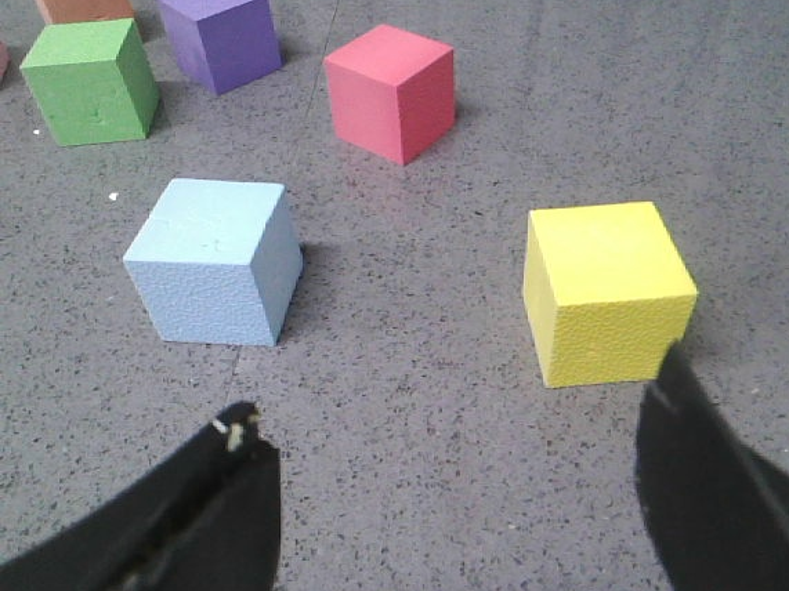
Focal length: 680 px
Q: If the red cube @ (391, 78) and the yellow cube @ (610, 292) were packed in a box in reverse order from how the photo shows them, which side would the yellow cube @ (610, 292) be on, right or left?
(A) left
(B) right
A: A
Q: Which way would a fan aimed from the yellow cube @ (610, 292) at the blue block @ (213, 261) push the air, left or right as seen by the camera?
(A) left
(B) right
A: A
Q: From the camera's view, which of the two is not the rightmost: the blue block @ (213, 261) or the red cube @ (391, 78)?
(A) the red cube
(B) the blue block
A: B
